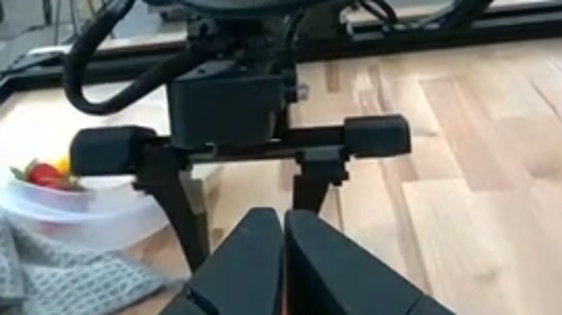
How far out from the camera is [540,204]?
0.46 metres

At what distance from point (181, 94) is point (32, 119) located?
43.0 centimetres

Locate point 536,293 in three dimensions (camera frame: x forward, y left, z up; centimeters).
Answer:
(38.1, -13.7, -7.3)

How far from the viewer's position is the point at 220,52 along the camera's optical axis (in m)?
0.32

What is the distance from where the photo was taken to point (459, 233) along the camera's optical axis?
43.7 centimetres

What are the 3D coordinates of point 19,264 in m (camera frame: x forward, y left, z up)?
(0.392, 0.156, -0.064)

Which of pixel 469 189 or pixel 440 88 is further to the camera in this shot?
pixel 440 88

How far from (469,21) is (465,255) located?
0.41m

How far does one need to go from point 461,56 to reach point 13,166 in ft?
1.49

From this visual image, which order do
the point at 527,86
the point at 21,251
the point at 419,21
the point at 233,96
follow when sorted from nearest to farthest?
the point at 233,96 < the point at 21,251 < the point at 527,86 < the point at 419,21

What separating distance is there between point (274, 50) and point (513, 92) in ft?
1.21

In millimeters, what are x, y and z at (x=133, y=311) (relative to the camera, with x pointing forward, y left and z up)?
(370, 82, -85)

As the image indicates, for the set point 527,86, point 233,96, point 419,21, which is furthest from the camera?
point 419,21

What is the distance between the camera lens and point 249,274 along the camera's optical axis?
8.0 centimetres

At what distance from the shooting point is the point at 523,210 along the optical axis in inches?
17.88

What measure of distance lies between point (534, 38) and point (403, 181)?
13.33 inches

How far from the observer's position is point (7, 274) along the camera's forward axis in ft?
1.23

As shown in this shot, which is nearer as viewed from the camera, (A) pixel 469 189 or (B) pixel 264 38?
(B) pixel 264 38

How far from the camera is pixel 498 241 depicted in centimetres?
42.7

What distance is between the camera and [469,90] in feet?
2.07

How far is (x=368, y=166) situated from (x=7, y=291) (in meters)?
0.28

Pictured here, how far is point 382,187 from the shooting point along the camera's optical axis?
49.7 centimetres

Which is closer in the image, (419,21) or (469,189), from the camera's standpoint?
(469,189)
